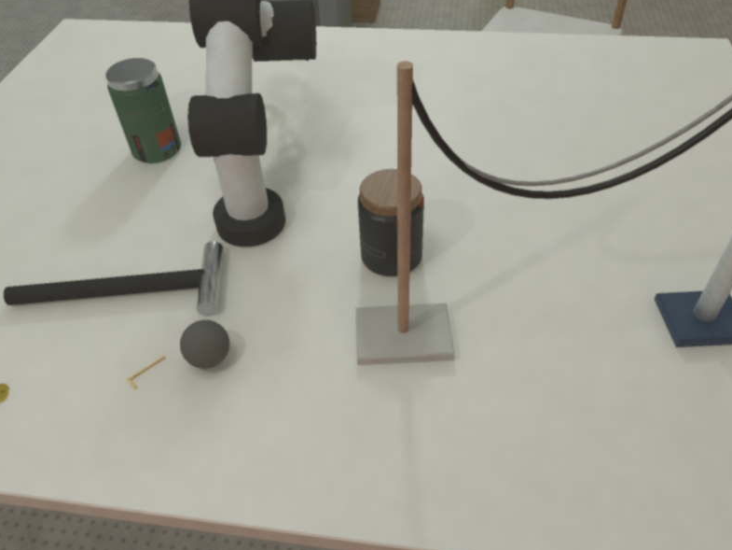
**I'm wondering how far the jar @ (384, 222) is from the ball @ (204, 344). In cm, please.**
25.2cm.

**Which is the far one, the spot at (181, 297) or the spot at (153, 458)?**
The spot at (181, 297).

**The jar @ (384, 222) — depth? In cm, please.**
77.0cm.

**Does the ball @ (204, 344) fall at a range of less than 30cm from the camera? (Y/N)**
N.

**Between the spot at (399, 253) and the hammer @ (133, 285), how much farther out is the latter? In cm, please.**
15.7cm.

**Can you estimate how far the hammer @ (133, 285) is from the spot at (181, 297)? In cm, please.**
6.1cm.

